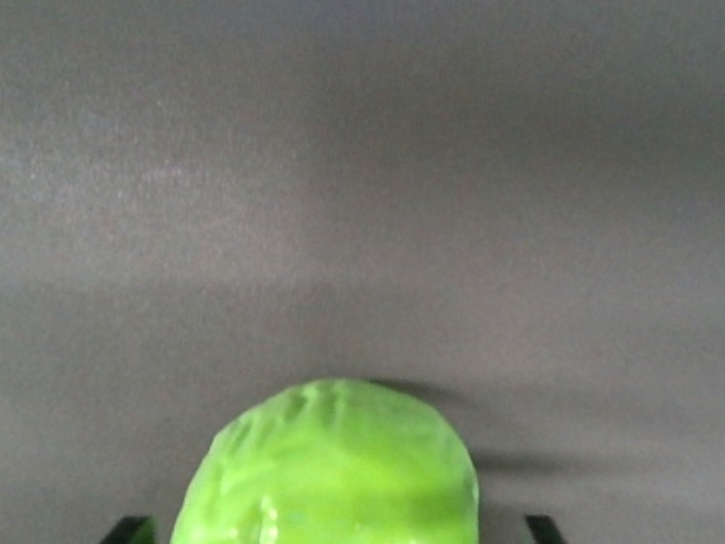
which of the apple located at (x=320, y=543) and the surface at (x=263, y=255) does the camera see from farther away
The surface at (x=263, y=255) is further away.
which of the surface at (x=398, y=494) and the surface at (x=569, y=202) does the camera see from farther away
The surface at (x=569, y=202) is further away.
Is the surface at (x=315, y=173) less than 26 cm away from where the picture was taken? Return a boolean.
True
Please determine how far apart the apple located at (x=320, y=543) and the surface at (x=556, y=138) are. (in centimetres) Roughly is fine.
Around 11 cm.
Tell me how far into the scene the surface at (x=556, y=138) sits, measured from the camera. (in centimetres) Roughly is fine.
Roughly 16 cm.
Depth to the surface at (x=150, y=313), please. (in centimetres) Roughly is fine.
Around 17 cm.
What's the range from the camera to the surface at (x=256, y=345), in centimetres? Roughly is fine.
It's roughly 17 cm from the lens.
